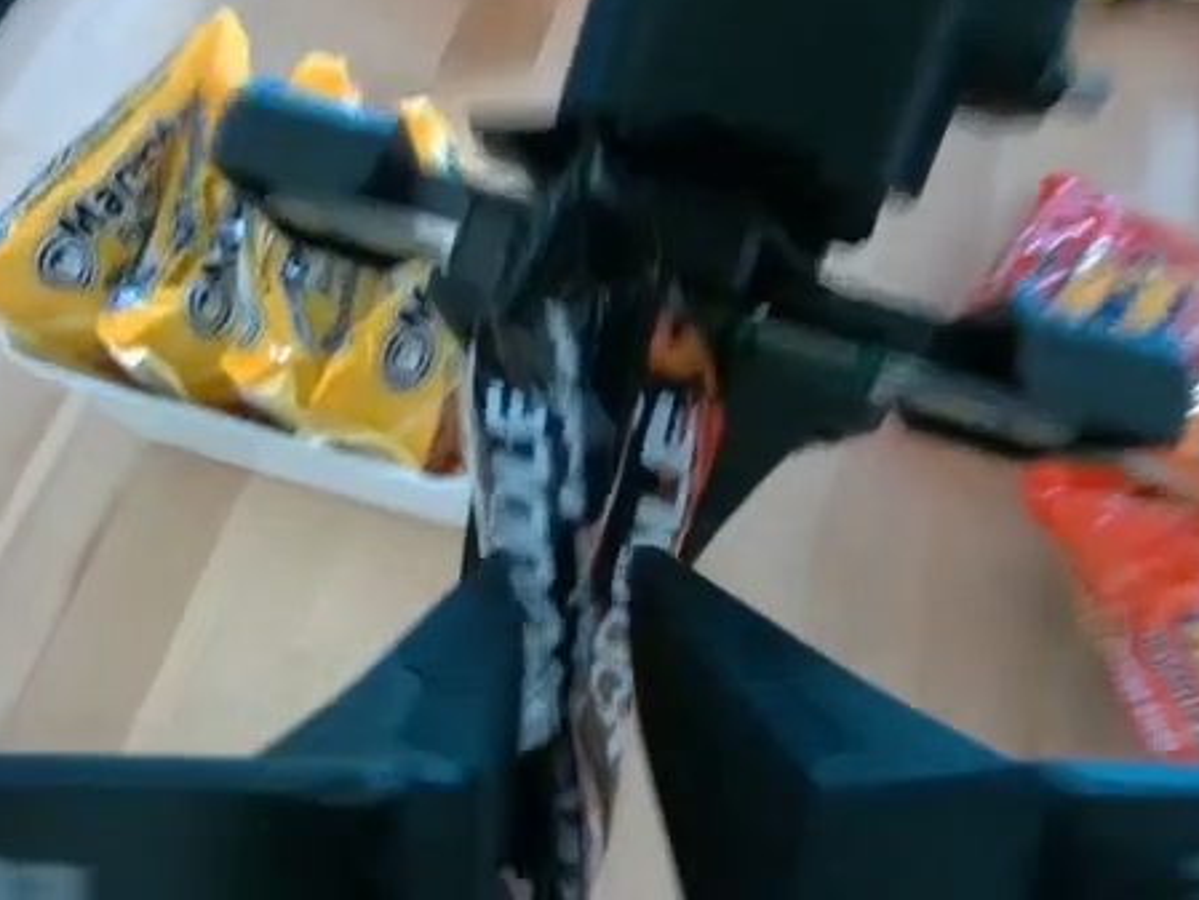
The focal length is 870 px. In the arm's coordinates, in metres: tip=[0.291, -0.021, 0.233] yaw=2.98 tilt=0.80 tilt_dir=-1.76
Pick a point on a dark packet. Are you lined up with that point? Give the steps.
Dark packet: pixel (570, 516)
Going straight down, the gripper lands at: (506, 754)
Gap right in the image ≈ 0.000 m
Gap up in the image ≈ 0.006 m
Image right, in the arm's axes = (cos(yaw), sin(yaw)) = (cos(2.98), sin(2.98)) = (-0.987, 0.161)
Image up, in the arm's axes = (-sin(yaw), cos(yaw)) = (-0.161, -0.987)
Move = gap right × image right + gap up × image up = 0.000 × (-0.987, 0.161) + 0.006 × (-0.161, -0.987) = (-0.001, -0.006) m
Target = tip + move = (0.291, -0.021) + (-0.001, -0.006) = (0.290, -0.027) m
Distance to move = √((-0.001)² + (-0.006)²) = 0.006 m
Lined up (within 0.02 m)? 0.006 < 0.02, so yes
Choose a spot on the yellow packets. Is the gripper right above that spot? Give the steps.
Yellow packets: pixel (206, 287)
Going straight down, the gripper lands at: (506, 754)
Gap right in the image ≈ -0.103 m
Gap up in the image ≈ 0.138 m
Image right, in the arm's axes = (cos(yaw), sin(yaw)) = (cos(2.98), sin(2.98)) = (-0.987, 0.161)
Image up, in the arm's axes = (-sin(yaw), cos(yaw)) = (-0.161, -0.987)
Move = gap right × image right + gap up × image up = -0.103 × (-0.987, 0.161) + 0.138 × (-0.161, -0.987) = (0.079, -0.153) m
Target = tip + move = (0.291, -0.021) + (0.079, -0.153) = (0.370, -0.174) m
Distance to move = √(0.079² + (-0.153)²) = 0.172 m
Lined up (within 0.02 m)? 0.172 ≥ 0.02, so no
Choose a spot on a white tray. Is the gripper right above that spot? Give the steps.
White tray: pixel (257, 441)
Going straight down, the gripper lands at: (506, 754)
Gap right in the image ≈ -0.090 m
Gap up in the image ≈ 0.101 m
Image right, in the arm's axes = (cos(yaw), sin(yaw)) = (cos(2.98), sin(2.98)) = (-0.987, 0.161)
Image up, in the arm's axes = (-sin(yaw), cos(yaw)) = (-0.161, -0.987)
Move = gap right × image right + gap up × image up = -0.090 × (-0.987, 0.161) + 0.101 × (-0.161, -0.987) = (0.073, -0.114) m
Target = tip + move = (0.291, -0.021) + (0.073, -0.114) = (0.364, -0.135) m
Distance to move = √(0.073² + (-0.114)²) = 0.135 m
Lined up (within 0.02 m)? 0.135 ≥ 0.02, so no
